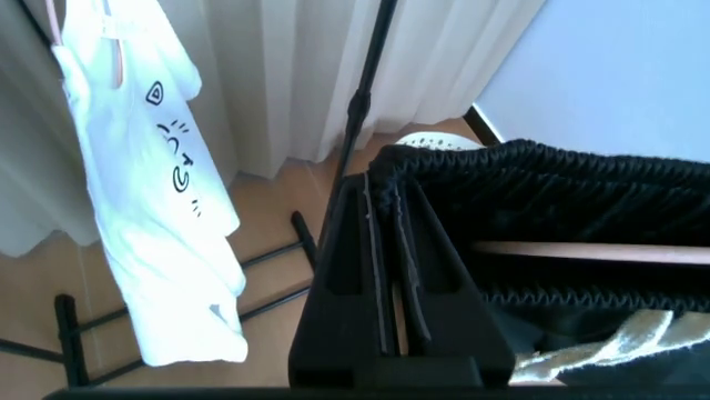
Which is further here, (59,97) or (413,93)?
(413,93)

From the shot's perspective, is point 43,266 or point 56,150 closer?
point 56,150

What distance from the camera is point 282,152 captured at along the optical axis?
1364mm

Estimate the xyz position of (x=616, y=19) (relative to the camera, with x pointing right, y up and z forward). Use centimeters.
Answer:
(81.6, 55.5, 110.5)

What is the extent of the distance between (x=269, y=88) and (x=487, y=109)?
1.102 meters

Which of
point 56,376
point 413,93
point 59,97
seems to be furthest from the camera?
point 413,93

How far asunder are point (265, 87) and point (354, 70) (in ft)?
0.960

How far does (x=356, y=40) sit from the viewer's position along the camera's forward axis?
40.80 inches

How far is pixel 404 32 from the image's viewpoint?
1089 mm

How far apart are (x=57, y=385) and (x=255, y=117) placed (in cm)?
97.3

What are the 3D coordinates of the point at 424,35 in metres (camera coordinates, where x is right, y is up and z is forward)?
(0.227, 0.519, 1.138)

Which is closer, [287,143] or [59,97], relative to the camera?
[59,97]

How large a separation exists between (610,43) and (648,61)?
5.13 inches

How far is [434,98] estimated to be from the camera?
1.515 meters

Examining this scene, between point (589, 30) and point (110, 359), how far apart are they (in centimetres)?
185.0

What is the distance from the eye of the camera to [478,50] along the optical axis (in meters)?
1.359

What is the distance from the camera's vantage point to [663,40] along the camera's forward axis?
1008mm

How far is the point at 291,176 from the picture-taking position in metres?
1.483

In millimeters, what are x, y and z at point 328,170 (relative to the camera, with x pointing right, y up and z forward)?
(-99, 121, 1525)

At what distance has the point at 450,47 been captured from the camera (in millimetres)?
1259

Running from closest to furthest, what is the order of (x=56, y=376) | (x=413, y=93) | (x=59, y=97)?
(x=59, y=97) → (x=56, y=376) → (x=413, y=93)

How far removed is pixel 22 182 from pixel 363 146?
111.9cm

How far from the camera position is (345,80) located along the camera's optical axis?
1.147 meters
